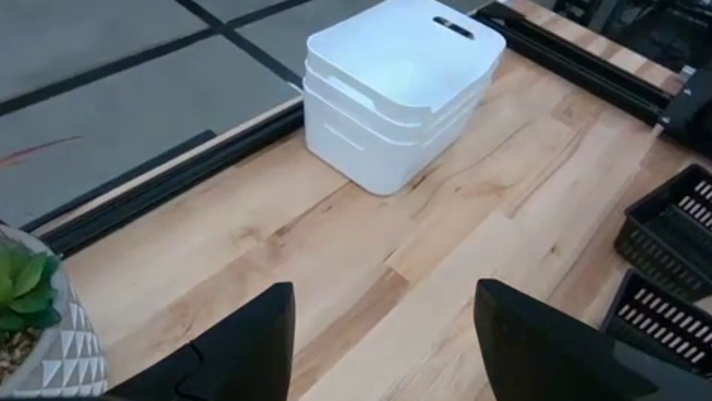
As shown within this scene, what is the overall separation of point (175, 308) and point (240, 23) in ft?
7.39

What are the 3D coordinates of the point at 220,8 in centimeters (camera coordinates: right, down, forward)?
(-68.4, -96.8, 244.9)

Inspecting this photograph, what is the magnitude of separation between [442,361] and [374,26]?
343mm

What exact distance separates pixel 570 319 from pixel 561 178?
1.826 ft

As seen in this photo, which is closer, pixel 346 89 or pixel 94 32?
pixel 346 89

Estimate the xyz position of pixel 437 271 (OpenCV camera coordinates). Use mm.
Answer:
(78, 68, 465)

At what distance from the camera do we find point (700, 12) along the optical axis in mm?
2657

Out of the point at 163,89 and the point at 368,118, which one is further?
the point at 163,89

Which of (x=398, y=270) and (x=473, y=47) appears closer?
(x=398, y=270)

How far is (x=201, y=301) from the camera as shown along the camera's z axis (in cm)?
39.9

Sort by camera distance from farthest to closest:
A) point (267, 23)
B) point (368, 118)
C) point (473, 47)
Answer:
point (267, 23) > point (473, 47) > point (368, 118)

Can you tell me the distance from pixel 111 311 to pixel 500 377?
0.37 m

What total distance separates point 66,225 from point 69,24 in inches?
85.75

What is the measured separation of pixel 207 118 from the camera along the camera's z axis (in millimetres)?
1875

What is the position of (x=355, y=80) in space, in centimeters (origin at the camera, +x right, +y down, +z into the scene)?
(-0.1, -11.0, 45.0)

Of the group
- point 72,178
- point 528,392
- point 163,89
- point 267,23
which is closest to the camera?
point 528,392

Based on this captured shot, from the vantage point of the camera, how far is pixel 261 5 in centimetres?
254.0

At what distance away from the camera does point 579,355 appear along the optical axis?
0.223 feet

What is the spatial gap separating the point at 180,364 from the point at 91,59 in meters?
2.31

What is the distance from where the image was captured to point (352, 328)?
1.339ft

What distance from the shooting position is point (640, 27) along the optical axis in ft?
8.60

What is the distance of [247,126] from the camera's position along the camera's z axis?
53.4cm

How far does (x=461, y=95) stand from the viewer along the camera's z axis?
1.598 ft
